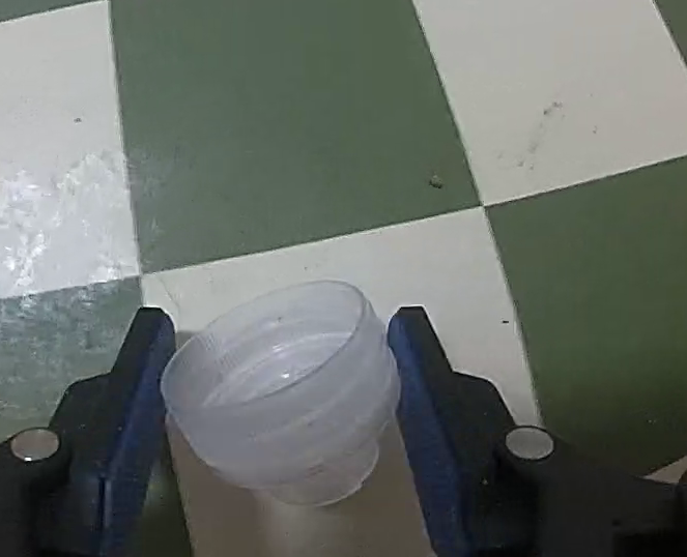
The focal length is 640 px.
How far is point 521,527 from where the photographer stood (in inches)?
2.74

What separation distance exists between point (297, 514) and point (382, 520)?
0.82 inches

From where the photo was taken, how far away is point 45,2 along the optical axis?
0.17m

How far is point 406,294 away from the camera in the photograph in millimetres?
162

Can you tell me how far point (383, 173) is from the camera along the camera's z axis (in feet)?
0.55

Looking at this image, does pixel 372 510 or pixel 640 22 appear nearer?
pixel 372 510

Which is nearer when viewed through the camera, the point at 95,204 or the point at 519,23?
the point at 95,204

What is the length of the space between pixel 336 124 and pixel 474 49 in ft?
0.16

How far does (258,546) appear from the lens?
0.481 feet

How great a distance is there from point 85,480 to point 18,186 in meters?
0.11

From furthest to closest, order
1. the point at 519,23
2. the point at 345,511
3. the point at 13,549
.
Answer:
the point at 519,23
the point at 345,511
the point at 13,549

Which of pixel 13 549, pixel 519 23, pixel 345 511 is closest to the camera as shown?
pixel 13 549

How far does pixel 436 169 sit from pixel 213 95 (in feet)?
0.21

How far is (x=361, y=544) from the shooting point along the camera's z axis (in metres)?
0.15

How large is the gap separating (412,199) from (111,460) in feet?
0.36

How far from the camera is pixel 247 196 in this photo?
16.2 cm

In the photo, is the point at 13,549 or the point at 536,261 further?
the point at 536,261

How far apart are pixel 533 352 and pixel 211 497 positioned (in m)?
0.09

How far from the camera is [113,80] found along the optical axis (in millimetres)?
163

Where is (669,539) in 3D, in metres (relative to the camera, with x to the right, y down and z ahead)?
(0.040, 0.033, 0.066)

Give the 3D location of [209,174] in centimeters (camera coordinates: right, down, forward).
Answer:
(-3.5, -2.7, 16.1)

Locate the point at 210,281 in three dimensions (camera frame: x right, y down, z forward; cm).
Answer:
(-3.3, 0.1, 15.6)

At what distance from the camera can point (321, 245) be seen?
162 millimetres
